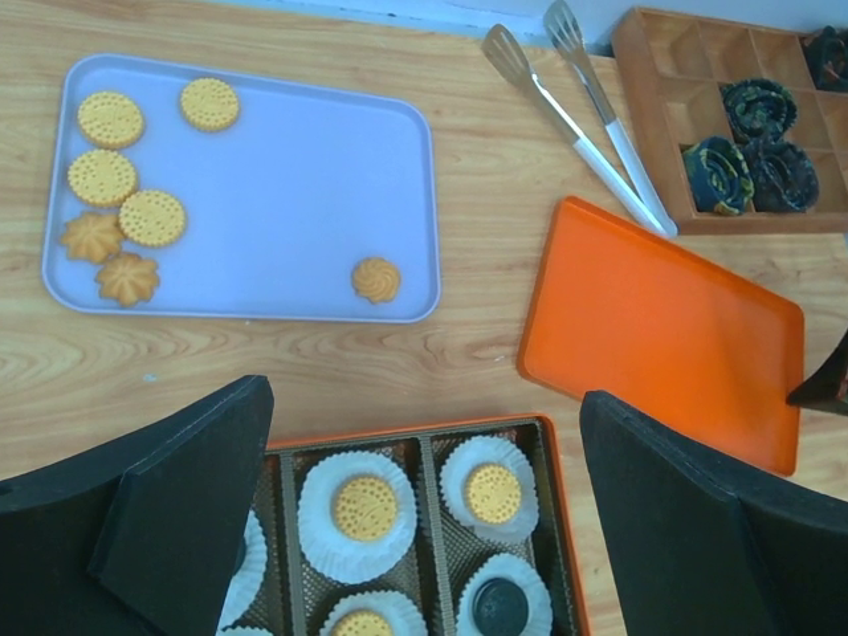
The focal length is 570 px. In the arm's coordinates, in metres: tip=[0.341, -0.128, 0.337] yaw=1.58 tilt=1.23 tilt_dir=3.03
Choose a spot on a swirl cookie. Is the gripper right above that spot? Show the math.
Swirl cookie: at (375, 272)
Going straight down, the gripper lands at: (298, 475)
Gap right in the image ≈ 0.051 m
Gap up in the image ≈ 0.174 m
Image right, in the arm's axes = (cos(yaw), sin(yaw)) = (cos(1.58), sin(1.58)) = (-0.009, 1.000)
Image up, in the arm's axes = (-sin(yaw), cos(yaw)) = (-1.000, -0.009)
Move = gap right × image right + gap up × image up = 0.051 × (-0.009, 1.000) + 0.174 × (-1.000, -0.009) = (-0.174, 0.049) m
Goal = tip + move = (0.341, -0.128) + (-0.174, 0.049) = (0.167, -0.079) m
Length of the move = √((-0.174)² + 0.049²) = 0.181 m
Lined up (within 0.02 m)? 0.181 ≥ 0.02, so no
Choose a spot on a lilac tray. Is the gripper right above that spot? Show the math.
Lilac tray: at (305, 186)
Going straight down, the gripper lands at: (298, 475)
Gap right in the image ≈ -0.016 m
Gap up in the image ≈ 0.247 m
Image right, in the arm's axes = (cos(yaw), sin(yaw)) = (cos(1.58), sin(1.58)) = (-0.009, 1.000)
Image up, in the arm's axes = (-sin(yaw), cos(yaw)) = (-1.000, -0.009)
Move = gap right × image right + gap up × image up = -0.016 × (-0.009, 1.000) + 0.247 × (-1.000, -0.009) = (-0.247, -0.018) m
Goal = tip + move = (0.341, -0.128) + (-0.247, -0.018) = (0.094, -0.146) m
Length of the move = √((-0.247)² + (-0.018)²) = 0.248 m
Lined up (within 0.02 m)? 0.248 ≥ 0.02, so no
